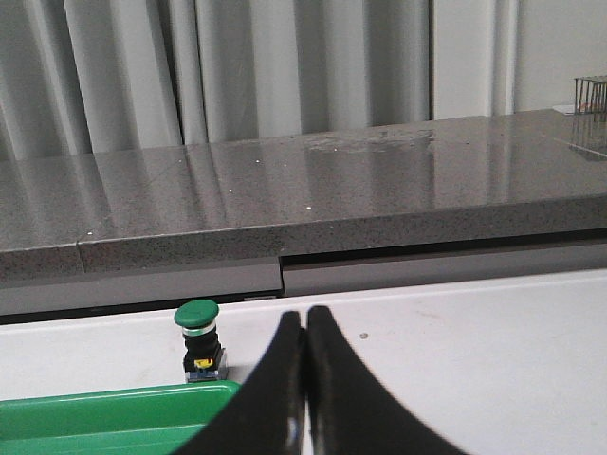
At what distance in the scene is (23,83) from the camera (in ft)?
3.595

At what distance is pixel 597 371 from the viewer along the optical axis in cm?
40.1

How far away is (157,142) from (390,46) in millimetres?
590

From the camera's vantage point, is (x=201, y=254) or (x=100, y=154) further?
(x=100, y=154)

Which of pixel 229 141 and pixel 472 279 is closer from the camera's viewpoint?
pixel 472 279

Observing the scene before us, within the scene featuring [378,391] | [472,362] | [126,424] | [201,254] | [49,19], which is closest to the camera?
[378,391]

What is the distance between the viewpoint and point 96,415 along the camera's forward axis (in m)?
0.386

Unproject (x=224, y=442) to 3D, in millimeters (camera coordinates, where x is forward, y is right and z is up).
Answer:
(63, -10, -30)

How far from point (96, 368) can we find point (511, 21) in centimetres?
103.4

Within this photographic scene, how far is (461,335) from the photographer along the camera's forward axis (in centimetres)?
46.6

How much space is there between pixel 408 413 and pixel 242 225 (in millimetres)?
481

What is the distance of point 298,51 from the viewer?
1.051 metres

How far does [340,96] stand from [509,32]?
1.275ft

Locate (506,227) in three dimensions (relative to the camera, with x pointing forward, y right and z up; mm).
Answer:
(532, 234, -13)

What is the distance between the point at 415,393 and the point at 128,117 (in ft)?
3.217

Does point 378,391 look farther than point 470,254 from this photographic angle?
No

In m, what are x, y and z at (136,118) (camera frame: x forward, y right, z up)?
(1.116, -0.390, 0.234)

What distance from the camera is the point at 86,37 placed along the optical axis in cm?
104.8

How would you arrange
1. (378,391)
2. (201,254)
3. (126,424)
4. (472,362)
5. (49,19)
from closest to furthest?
1. (378,391)
2. (126,424)
3. (472,362)
4. (201,254)
5. (49,19)

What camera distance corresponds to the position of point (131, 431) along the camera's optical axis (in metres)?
0.384

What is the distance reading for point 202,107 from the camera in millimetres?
1104

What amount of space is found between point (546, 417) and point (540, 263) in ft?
0.807

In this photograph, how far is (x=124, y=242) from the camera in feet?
1.751
